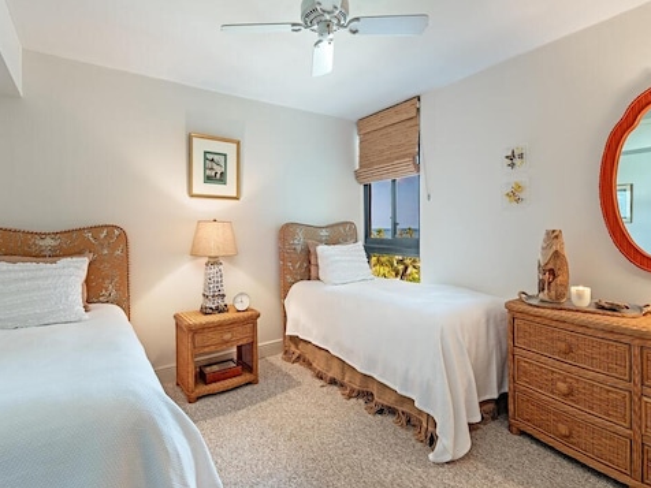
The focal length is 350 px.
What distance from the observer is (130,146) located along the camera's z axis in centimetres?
264

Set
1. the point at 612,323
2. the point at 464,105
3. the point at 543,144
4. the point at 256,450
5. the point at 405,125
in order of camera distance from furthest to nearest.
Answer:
the point at 405,125
the point at 464,105
the point at 543,144
the point at 256,450
the point at 612,323

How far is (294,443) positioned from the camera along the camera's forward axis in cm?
200

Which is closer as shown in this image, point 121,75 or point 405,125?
point 121,75

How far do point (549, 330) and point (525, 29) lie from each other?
5.88 ft

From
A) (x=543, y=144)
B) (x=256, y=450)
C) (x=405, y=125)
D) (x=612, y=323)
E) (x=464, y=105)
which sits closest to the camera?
(x=612, y=323)

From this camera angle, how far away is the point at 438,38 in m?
2.18

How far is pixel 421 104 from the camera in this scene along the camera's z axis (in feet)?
10.4

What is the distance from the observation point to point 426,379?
197cm

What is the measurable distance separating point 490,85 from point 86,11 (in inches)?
106

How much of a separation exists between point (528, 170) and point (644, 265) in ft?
2.89

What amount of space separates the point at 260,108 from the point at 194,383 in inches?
94.2

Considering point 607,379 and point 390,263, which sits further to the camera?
point 390,263

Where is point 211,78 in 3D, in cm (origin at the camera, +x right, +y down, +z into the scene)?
(-92, -133, 273)

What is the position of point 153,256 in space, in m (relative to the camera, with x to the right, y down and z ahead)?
(-1.37, 0.09, 2.77)

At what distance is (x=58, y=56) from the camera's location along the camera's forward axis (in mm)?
2361

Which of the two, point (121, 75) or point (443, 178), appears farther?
point (443, 178)

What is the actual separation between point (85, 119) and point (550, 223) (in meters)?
3.34

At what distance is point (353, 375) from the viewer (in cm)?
253

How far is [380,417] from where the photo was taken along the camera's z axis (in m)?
2.27

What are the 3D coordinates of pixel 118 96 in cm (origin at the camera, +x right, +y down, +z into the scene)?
(-157, -112, 258)

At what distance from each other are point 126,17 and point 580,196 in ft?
9.58

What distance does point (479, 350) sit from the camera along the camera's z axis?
2.11 meters
